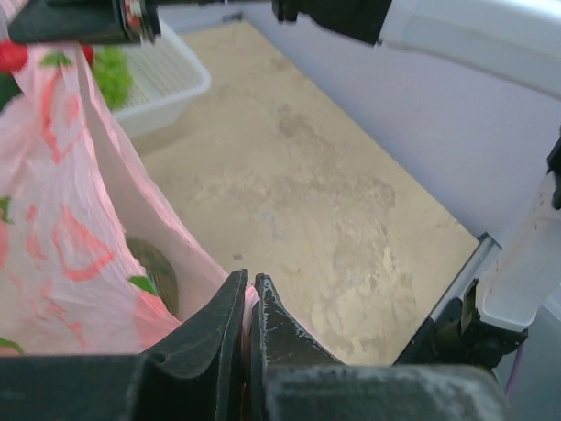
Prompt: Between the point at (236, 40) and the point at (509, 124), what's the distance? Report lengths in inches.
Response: As the crow flies, the point at (236, 40) to the point at (509, 124) is 22.1 inches.

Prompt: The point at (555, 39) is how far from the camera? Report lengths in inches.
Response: From the lens, the point at (555, 39) is about 10.1 inches away.

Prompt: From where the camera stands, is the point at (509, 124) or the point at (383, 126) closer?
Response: Between the point at (383, 126) and the point at (509, 124), the nearer to the camera turns out to be the point at (509, 124).

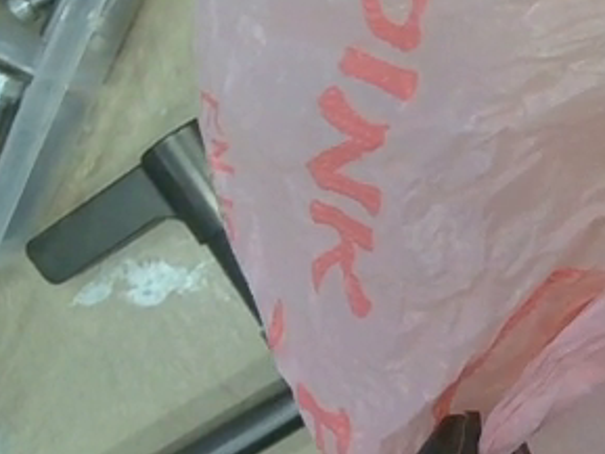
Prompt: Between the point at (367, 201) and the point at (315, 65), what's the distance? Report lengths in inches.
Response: As the crow flies, the point at (367, 201) to the point at (315, 65) is 0.8 inches.

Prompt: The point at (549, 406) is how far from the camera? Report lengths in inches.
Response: From the lens, the point at (549, 406) is about 4.7 inches away.

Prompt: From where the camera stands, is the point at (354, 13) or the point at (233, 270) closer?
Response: Between the point at (233, 270) and the point at (354, 13), the nearer to the camera turns out to be the point at (354, 13).

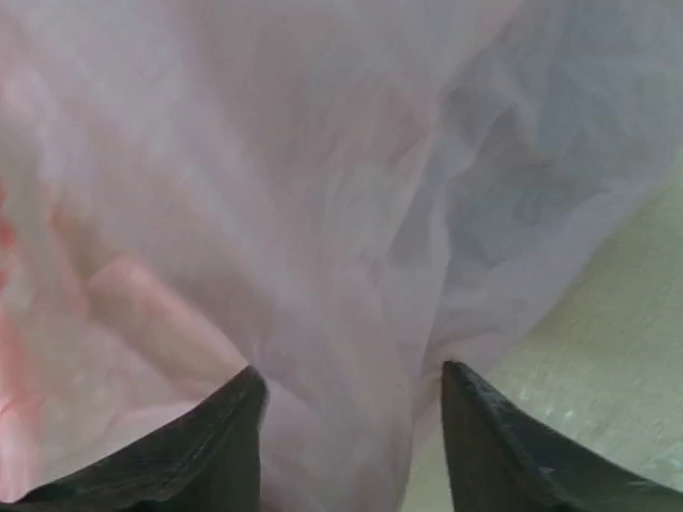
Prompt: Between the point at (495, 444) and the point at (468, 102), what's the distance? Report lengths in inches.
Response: As the crow flies, the point at (495, 444) to the point at (468, 102) is 4.8 inches.

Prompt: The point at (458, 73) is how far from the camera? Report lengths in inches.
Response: From the lens, the point at (458, 73) is about 7.5 inches away.

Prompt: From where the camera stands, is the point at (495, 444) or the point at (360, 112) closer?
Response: Between the point at (360, 112) and the point at (495, 444), the nearer to the camera turns out to be the point at (495, 444).

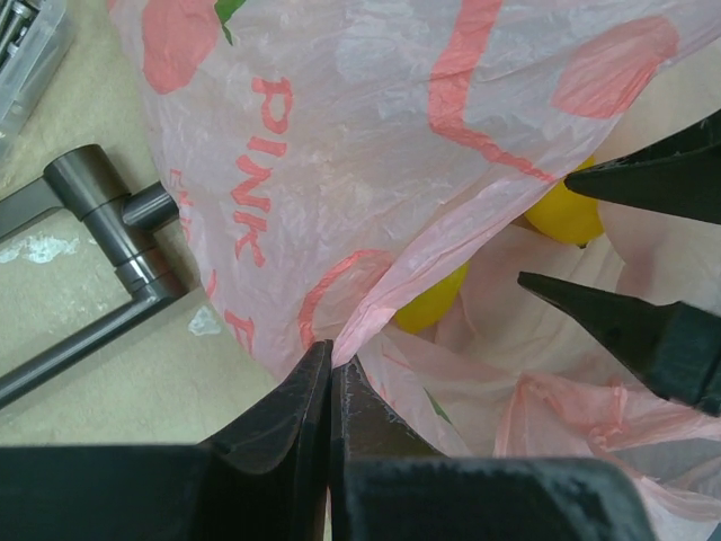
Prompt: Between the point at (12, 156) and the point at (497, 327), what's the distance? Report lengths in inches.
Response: As the crow flies, the point at (12, 156) to the point at (497, 327) is 11.4 inches.

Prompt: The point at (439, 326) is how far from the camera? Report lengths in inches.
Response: From the lens, the point at (439, 326) is about 11.8 inches away.

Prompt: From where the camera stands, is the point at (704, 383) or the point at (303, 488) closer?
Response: Between the point at (303, 488) and the point at (704, 383), the nearer to the camera turns out to be the point at (303, 488).

